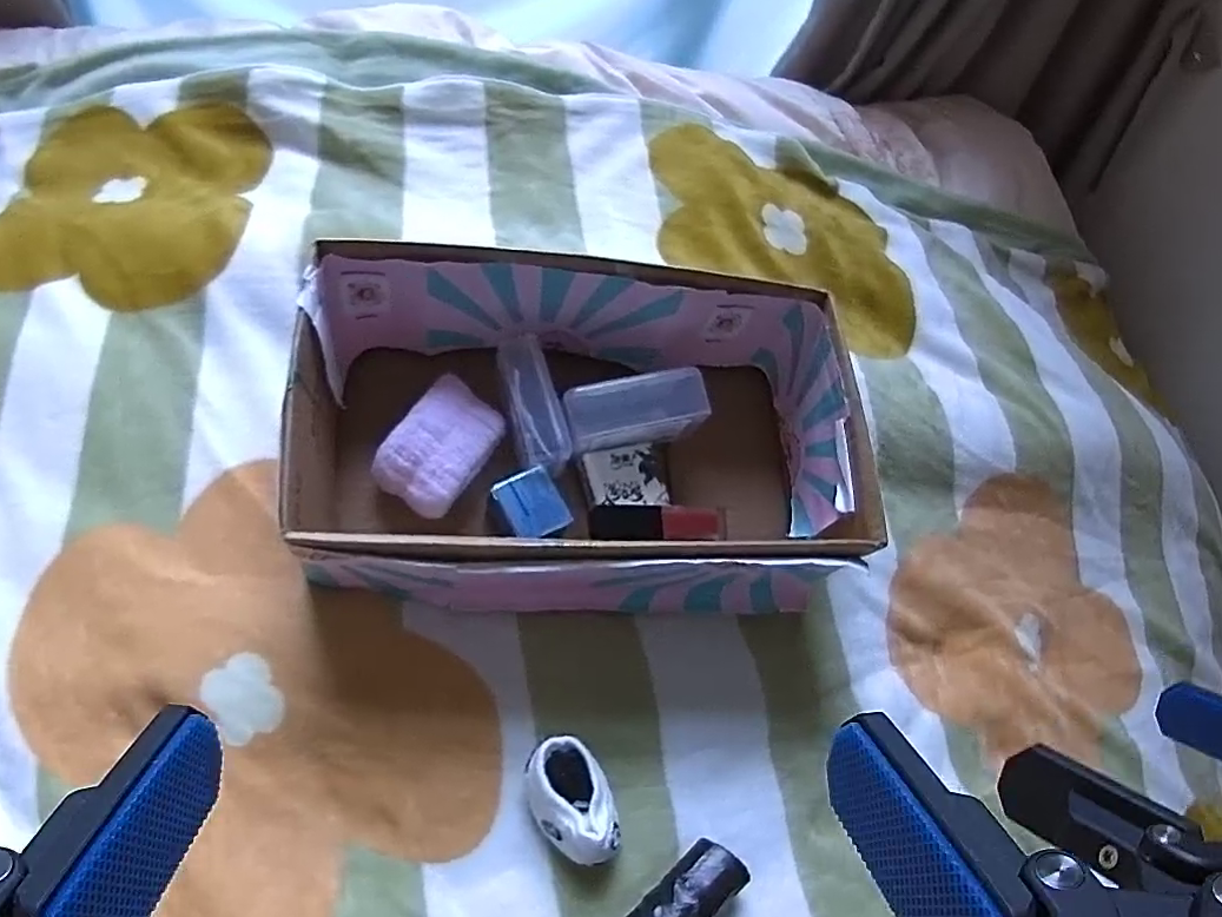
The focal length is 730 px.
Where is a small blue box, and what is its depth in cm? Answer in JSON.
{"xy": [529, 503], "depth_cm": 41.4}
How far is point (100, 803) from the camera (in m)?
0.081
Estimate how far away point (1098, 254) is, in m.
0.791
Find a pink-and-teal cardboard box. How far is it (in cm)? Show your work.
Position in the image: (392, 317)
Edge pixels: (575, 609), (598, 258)
Span in the image = sqrt((598 - 575)^2 + (609 - 258)^2) = 352 px
True span: about 20.4 cm
Distance from the camera = focal length * true span / span in the image = 730 * 20.4 / 352 = 42.3 cm
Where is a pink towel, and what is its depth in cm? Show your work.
Position in the image: (444, 439)
Edge pixels: (399, 496), (477, 397)
Span in the image = sqrt((477 - 399)^2 + (496 - 397)^2) = 126 px
True span: about 7.6 cm
Distance from the camera = focal length * true span / span in the image = 730 * 7.6 / 126 = 44.0 cm
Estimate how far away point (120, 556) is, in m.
0.379
